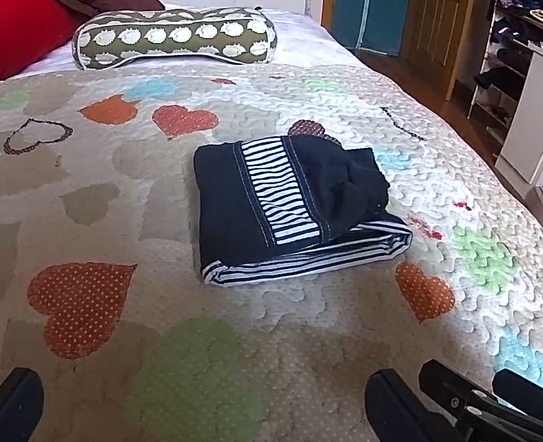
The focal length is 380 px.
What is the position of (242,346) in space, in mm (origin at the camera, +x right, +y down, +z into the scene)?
(-18, 84, 248)

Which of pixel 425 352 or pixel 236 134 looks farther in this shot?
pixel 236 134

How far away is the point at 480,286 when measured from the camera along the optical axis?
0.319 m

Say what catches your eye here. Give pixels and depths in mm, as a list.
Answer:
- patterned pillow (173,37): 678 mm
- quilt (95,438): 184 mm

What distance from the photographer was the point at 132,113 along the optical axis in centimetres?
50.3

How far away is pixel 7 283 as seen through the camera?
0.844ft

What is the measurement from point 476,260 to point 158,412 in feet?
1.052

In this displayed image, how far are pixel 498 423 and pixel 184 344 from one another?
0.197 m

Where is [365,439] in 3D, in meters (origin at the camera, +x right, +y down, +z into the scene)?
(0.065, 0.134, 0.209)

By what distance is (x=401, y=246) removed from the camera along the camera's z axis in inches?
12.96

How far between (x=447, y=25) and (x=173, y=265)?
2829 millimetres

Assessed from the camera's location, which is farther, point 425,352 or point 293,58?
point 293,58

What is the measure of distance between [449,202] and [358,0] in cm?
310.6

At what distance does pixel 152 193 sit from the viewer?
1.200 feet

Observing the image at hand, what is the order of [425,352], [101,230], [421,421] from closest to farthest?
[421,421], [425,352], [101,230]

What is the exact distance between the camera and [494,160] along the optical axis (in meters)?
1.816

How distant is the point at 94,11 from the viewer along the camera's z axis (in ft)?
2.656

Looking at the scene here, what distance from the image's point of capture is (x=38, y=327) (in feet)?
0.761
